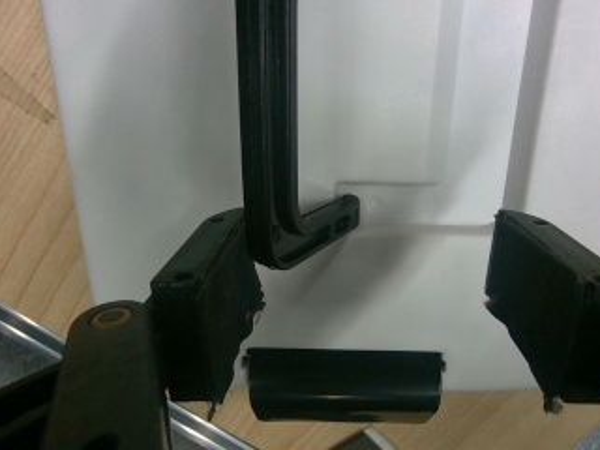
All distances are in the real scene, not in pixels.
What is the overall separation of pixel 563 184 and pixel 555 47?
41mm

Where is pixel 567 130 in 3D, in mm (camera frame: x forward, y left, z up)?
(116, -81, 29)

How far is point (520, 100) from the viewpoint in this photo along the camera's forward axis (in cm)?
11.8

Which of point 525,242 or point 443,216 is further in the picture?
point 443,216

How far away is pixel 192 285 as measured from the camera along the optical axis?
6.9 cm

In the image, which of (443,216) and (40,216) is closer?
(443,216)

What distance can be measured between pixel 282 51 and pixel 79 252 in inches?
5.43

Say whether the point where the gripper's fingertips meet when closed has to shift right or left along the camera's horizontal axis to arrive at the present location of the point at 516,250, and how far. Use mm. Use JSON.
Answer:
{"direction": "right", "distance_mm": 28}

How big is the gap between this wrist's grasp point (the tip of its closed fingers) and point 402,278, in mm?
32

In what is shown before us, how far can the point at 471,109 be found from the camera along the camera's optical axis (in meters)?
0.120

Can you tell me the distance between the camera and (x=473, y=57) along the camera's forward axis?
116mm

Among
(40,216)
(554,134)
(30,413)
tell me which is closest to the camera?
(30,413)

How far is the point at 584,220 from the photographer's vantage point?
0.404ft

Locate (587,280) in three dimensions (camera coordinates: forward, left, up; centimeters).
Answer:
(6.5, -4.9, -0.9)

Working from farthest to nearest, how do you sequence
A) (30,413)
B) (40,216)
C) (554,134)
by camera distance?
(40,216)
(554,134)
(30,413)

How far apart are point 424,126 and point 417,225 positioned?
32 millimetres

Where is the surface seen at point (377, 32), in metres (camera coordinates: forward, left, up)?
(0.115, -0.022, 0.055)

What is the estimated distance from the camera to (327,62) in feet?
0.390

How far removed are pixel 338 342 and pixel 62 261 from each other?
4.59 inches

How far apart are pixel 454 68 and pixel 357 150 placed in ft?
0.123

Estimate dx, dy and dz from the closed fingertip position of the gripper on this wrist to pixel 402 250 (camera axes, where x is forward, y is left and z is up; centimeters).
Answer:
(2.2, -1.5, -0.1)

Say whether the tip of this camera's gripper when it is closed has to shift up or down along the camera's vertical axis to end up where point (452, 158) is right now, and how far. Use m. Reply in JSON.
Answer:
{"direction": "up", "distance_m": 0.029}

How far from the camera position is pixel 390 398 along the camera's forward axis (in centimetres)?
14.1

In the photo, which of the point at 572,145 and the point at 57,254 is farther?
the point at 57,254

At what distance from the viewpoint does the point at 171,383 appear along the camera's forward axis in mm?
74

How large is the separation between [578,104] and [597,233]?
0.139ft

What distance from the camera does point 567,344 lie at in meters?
0.069
